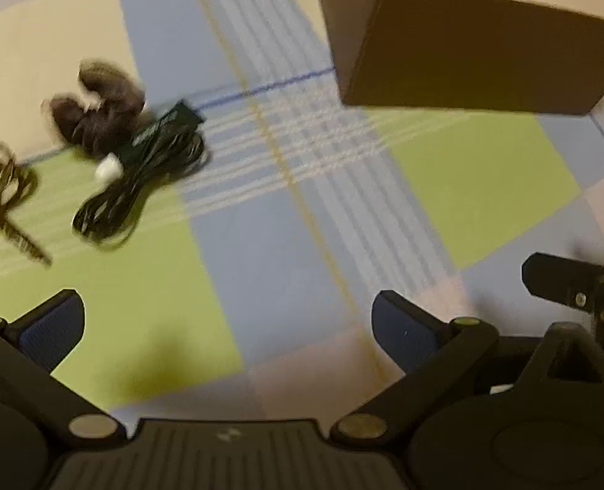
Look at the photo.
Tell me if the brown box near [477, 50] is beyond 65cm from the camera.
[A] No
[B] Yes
[A]
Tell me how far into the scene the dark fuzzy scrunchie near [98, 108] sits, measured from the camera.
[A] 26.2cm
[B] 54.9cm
[A]
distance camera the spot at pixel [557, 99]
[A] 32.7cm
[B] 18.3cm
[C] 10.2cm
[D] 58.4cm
[A]
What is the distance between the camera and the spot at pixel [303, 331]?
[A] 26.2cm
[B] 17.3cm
[A]
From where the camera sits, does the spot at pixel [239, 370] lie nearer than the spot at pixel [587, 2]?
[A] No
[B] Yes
[B]
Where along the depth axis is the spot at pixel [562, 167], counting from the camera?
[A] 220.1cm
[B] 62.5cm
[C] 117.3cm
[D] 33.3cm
[D]
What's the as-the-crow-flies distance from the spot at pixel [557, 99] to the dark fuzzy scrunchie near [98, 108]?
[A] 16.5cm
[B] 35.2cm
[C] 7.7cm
[B]
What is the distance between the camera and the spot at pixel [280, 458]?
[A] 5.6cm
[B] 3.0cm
[A]
